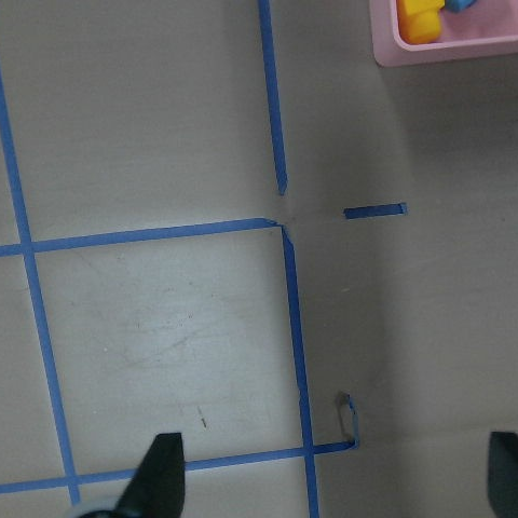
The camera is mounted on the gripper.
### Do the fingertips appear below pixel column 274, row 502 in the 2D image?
no

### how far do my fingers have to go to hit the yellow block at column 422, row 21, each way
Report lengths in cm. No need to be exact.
right by 8, up by 22, forward by 26

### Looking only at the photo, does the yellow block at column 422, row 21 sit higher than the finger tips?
yes

